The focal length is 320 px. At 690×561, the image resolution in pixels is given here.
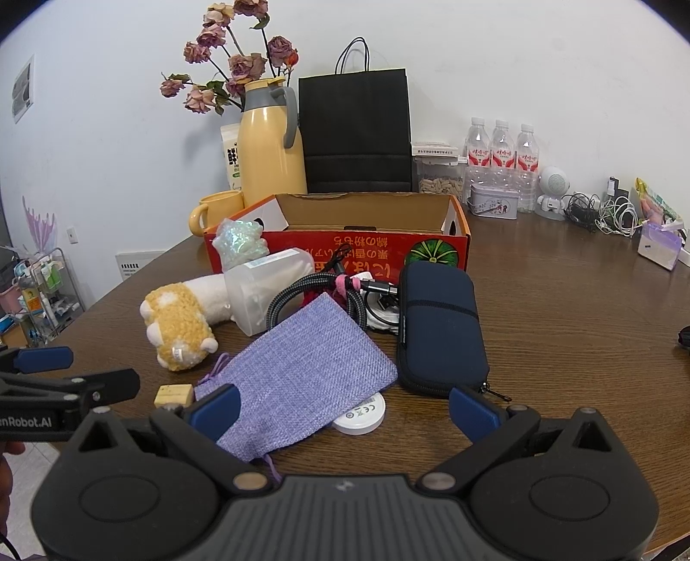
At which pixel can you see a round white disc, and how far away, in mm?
[360, 417], 206 mm

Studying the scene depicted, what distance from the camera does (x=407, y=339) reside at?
0.235 meters

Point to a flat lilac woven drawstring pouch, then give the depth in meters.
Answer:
(302, 376), 0.227 meters

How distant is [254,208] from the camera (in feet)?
1.625

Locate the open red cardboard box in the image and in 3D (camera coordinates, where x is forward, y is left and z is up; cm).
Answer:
(431, 248), at (32.5, -9.1, 6.6)

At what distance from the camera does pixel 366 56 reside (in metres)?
0.606

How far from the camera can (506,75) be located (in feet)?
1.795

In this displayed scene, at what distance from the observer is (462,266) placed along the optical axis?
32.8 centimetres

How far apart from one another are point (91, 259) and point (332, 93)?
4.573 ft

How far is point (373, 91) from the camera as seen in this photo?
569 millimetres

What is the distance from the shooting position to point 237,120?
0.762 m

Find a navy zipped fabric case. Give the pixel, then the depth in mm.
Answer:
(440, 330), 237 mm

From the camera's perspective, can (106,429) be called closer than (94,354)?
Yes

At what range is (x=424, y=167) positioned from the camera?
0.620 meters

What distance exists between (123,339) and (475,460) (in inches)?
15.18

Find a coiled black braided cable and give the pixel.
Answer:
(319, 287)

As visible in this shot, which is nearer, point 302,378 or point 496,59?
point 302,378

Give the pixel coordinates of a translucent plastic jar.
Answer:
[268, 289]

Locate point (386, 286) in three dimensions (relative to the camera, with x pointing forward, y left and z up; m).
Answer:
(0.284, -0.036, 0.023)

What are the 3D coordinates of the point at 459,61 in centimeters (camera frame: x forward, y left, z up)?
(56.1, -27.3, 60.2)

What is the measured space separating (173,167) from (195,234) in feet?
1.709

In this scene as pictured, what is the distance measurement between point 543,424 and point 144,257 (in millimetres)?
1365
